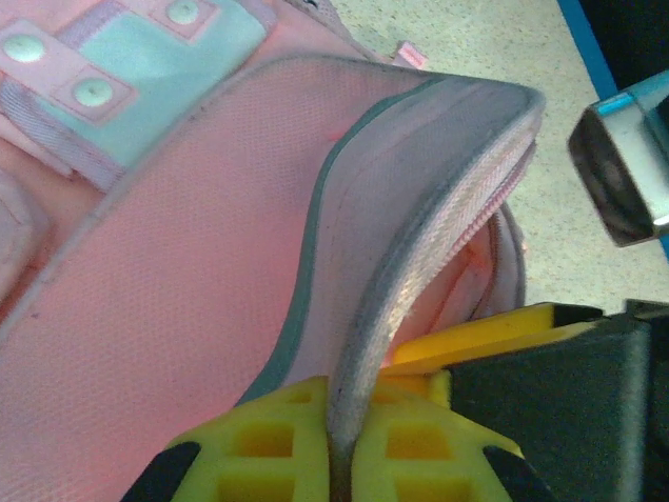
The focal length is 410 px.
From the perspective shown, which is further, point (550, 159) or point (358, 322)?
point (550, 159)

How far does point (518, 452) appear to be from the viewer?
6.1 cm

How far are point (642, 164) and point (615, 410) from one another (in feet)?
0.234

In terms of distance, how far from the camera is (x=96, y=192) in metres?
0.158

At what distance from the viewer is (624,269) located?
0.423m

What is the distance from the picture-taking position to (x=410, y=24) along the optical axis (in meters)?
0.378

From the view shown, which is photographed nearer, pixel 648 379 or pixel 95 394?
pixel 648 379

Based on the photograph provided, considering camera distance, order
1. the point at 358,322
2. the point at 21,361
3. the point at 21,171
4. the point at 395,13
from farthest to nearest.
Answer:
the point at 395,13 > the point at 21,171 > the point at 21,361 > the point at 358,322

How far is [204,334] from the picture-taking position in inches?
5.75

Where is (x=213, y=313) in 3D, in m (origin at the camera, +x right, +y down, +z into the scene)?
(-0.044, 0.023, 0.149)

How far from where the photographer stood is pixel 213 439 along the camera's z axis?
0.064 meters

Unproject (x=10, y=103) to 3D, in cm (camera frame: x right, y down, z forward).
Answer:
(-12.5, -5.7, 15.6)

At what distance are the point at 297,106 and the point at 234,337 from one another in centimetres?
10.3

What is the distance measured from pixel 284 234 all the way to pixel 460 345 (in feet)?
0.262

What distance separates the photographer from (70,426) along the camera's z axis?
0.411ft

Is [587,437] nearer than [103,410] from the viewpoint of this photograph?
Yes

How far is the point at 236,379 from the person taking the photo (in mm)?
145

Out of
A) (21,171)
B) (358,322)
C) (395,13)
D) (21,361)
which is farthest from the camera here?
(395,13)

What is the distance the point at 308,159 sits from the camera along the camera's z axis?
17.4 centimetres

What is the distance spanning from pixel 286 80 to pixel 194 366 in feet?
0.421

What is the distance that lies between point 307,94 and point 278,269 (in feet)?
0.270

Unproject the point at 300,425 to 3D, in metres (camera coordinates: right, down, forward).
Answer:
(-0.006, 0.029, 0.069)

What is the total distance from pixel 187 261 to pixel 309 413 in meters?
0.097
